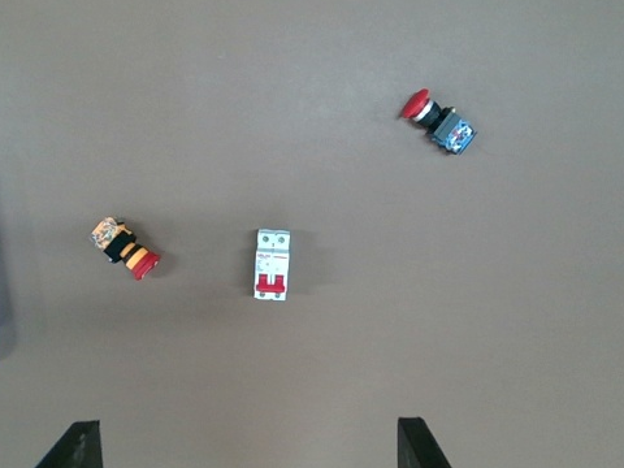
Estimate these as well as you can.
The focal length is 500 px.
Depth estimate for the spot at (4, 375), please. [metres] About 0.608 metres.
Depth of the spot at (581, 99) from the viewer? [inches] About 23.3 inches.
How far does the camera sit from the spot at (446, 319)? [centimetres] About 62.6 centimetres.
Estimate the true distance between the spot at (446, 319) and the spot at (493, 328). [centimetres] About 6.0 centimetres.
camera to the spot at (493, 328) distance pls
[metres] About 0.632 metres.
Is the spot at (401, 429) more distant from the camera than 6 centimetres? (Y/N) Y.
